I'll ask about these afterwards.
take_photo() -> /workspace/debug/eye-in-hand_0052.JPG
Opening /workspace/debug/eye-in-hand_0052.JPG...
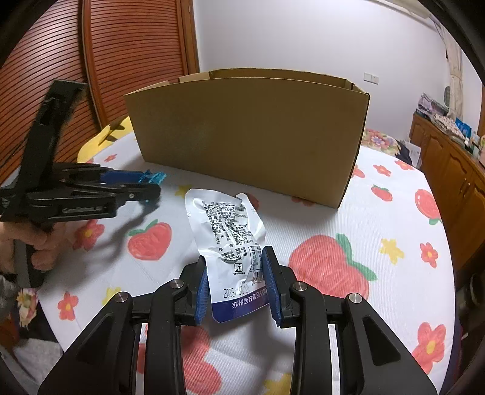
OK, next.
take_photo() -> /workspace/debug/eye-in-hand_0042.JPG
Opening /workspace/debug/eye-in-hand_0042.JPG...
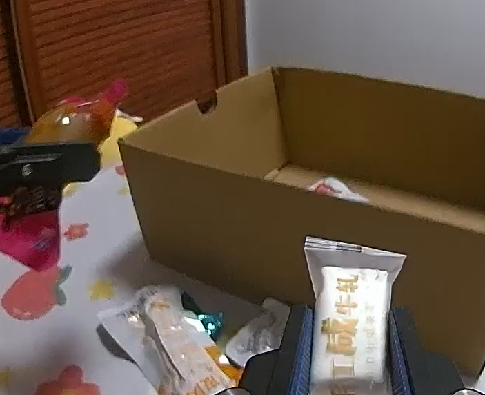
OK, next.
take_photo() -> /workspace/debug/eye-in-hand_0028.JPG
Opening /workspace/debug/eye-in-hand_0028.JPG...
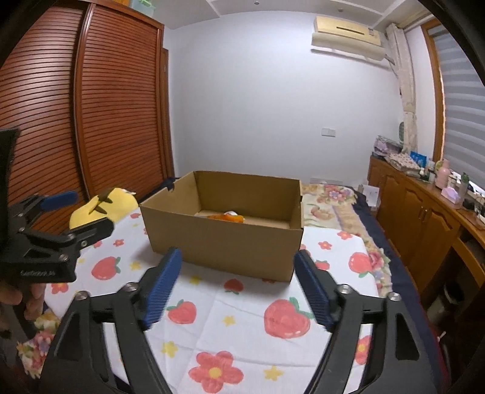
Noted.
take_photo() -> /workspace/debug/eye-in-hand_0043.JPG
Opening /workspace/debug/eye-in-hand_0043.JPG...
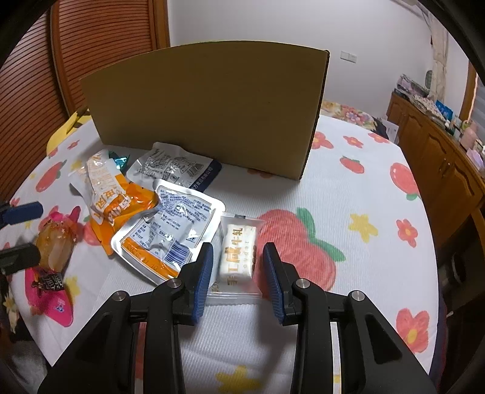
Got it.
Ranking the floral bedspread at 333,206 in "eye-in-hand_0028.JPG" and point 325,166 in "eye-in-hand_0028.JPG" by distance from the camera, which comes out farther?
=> Point 325,166 in "eye-in-hand_0028.JPG"
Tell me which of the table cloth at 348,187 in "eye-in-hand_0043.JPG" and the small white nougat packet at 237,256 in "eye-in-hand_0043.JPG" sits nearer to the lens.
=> The small white nougat packet
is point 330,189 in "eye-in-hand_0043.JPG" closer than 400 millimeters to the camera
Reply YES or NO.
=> YES
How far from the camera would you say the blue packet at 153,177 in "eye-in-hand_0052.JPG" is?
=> 196 millimeters
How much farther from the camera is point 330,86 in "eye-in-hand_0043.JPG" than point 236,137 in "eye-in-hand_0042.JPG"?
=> 1054 millimeters
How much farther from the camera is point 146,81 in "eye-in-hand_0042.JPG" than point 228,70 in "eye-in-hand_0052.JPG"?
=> 801 millimeters
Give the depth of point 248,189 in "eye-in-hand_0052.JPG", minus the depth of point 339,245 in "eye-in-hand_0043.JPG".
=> 86 millimeters
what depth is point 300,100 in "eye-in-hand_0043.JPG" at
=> 116 millimeters
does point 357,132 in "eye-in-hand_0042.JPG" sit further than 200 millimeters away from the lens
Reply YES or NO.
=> YES
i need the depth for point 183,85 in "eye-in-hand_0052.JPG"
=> 159 millimeters
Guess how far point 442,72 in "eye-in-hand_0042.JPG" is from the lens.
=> 1873 millimeters
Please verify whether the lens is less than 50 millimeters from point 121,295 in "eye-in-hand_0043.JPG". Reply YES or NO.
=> NO
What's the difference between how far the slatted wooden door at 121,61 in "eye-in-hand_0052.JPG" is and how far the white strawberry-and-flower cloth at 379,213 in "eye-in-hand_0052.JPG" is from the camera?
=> 418 millimeters
